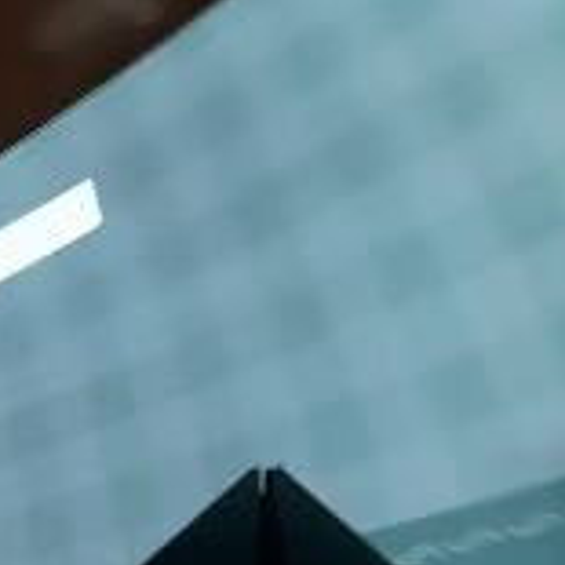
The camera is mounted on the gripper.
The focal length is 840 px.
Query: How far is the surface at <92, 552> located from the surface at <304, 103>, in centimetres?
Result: 33 cm
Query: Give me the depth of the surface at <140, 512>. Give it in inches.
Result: 21 in
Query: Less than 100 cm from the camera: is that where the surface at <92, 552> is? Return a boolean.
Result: True
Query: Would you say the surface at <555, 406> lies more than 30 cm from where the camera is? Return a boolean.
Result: True
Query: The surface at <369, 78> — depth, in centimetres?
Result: 54 cm
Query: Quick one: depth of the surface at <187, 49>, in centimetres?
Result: 61 cm
